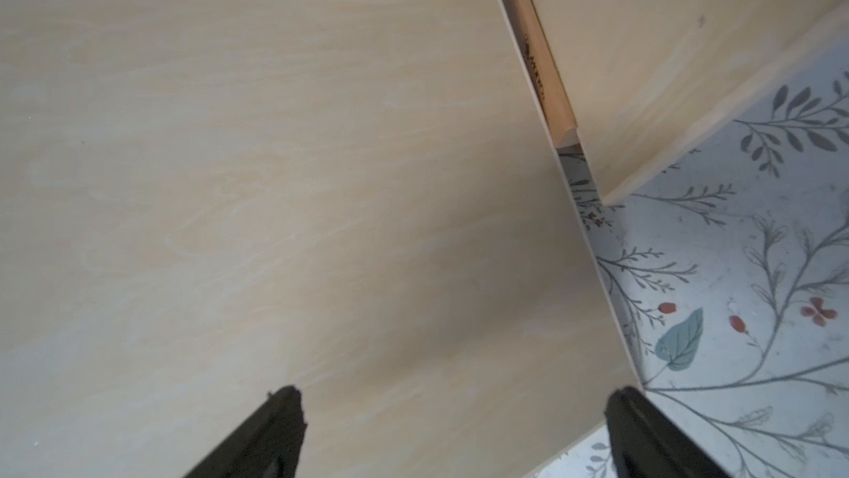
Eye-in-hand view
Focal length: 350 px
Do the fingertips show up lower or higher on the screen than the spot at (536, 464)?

In the shot, the fingertips appear higher than the spot at (536, 464).

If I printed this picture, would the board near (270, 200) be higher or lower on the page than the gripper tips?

The board near (270, 200) is higher in the picture.

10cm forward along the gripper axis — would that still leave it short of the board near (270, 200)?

no

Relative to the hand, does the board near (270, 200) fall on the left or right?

Left for the board near (270, 200).

